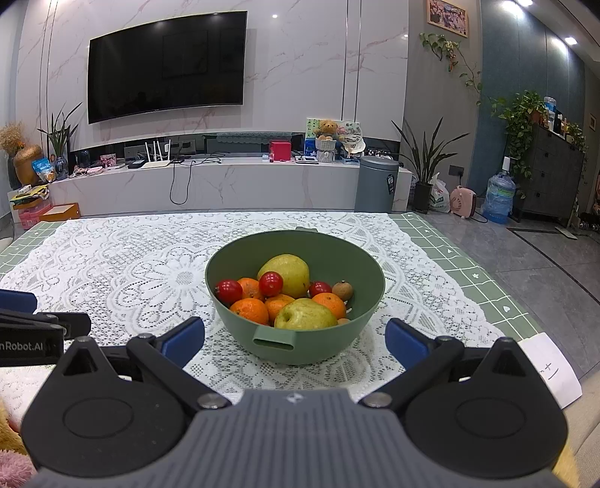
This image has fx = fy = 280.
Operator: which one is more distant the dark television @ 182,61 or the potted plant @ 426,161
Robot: potted plant
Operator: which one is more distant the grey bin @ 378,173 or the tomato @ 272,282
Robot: grey bin
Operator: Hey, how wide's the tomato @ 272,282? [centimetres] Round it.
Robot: 3
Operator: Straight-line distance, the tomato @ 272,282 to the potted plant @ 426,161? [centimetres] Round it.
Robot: 198
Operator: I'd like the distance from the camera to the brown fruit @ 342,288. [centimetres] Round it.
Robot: 35
